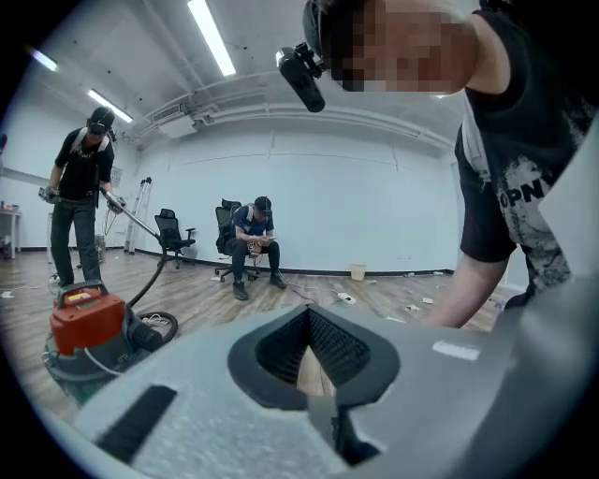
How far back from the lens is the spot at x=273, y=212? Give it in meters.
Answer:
2.39 m
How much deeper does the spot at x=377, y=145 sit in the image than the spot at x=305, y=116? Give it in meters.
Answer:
0.34 m
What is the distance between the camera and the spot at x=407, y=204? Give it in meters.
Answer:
2.30 m
